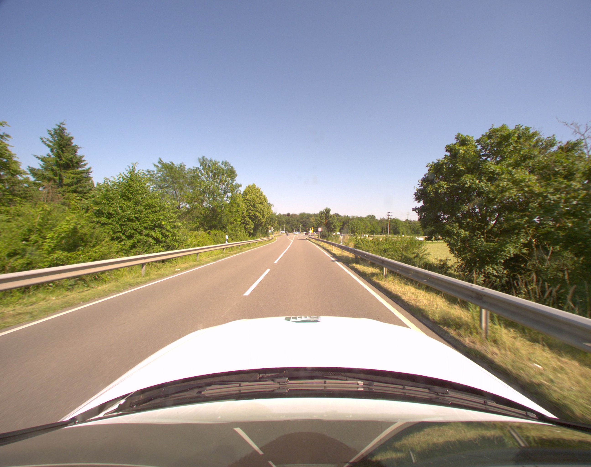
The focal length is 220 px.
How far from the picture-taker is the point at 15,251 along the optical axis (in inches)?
219

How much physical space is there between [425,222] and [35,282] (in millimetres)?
12636

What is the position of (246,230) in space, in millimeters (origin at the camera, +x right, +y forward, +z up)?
(-8570, 35790, 262)

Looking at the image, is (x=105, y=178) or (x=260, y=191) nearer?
(x=105, y=178)

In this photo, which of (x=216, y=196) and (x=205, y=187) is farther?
(x=205, y=187)

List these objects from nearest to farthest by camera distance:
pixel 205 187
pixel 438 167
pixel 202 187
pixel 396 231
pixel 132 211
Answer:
pixel 438 167
pixel 132 211
pixel 396 231
pixel 202 187
pixel 205 187

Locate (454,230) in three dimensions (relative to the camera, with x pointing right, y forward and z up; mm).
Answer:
(5713, 8186, 66)

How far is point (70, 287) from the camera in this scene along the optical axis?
22.4 feet

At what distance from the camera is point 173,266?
10.5 meters

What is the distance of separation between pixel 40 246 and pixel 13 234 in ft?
3.65

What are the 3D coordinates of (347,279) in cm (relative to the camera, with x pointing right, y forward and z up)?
(157, 718, -151)

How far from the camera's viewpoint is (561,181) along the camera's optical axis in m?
5.81

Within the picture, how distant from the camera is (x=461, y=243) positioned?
314 inches

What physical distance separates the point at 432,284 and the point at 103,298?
7.50 m

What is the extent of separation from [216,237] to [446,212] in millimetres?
20153

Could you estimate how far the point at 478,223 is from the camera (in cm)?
903

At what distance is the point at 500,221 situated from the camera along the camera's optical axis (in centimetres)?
634

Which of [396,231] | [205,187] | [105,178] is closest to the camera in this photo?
[105,178]

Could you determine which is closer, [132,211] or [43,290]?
[43,290]

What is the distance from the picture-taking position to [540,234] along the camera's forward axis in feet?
18.9

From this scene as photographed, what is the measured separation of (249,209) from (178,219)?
22.1 meters

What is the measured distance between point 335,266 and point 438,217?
5933 mm

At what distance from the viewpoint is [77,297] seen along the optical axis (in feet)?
17.4
